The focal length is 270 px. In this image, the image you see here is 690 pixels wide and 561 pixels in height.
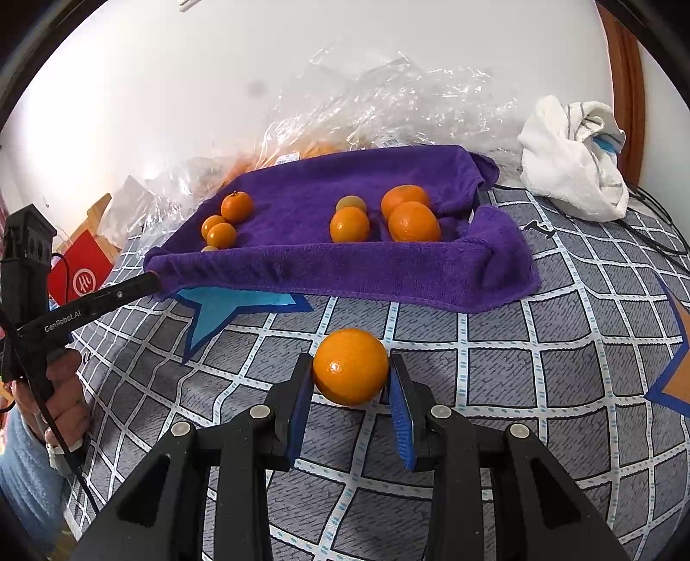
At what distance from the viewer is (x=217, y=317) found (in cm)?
19.9

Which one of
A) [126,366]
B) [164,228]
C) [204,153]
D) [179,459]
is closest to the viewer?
[179,459]

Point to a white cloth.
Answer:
(573, 159)

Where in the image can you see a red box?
(82, 272)

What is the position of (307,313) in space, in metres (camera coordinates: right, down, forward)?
(-0.029, 0.013, 0.179)

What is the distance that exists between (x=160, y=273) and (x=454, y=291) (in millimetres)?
275

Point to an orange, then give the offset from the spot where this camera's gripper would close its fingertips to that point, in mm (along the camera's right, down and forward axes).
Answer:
(350, 365), offset (-1, -9, -28)

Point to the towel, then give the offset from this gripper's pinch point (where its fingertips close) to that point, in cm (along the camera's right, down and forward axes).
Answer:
[345, 267], offset (-0.4, -5.4, 3.9)

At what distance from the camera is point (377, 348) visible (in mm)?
109

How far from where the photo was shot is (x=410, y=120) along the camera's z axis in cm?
32.7

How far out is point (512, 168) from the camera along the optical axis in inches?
10.74

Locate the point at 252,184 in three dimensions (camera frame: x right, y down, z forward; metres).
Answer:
(-0.146, -0.164, 0.356)

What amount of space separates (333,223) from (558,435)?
0.203 meters

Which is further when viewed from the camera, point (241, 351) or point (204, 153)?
point (204, 153)

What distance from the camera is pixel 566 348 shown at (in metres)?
0.108

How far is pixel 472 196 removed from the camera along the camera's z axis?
0.620 feet

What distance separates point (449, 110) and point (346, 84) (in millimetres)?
175

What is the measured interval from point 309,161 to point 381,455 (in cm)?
34.3

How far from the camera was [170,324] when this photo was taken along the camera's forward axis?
207mm

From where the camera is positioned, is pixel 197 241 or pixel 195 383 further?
pixel 197 241

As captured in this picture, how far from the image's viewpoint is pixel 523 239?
14.3cm
